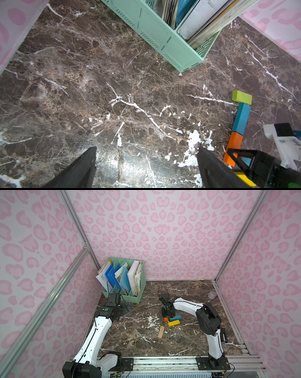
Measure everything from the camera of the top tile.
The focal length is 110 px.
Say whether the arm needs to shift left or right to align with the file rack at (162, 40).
Right
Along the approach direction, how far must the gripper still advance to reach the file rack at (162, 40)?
Roughly 21.3 centimetres
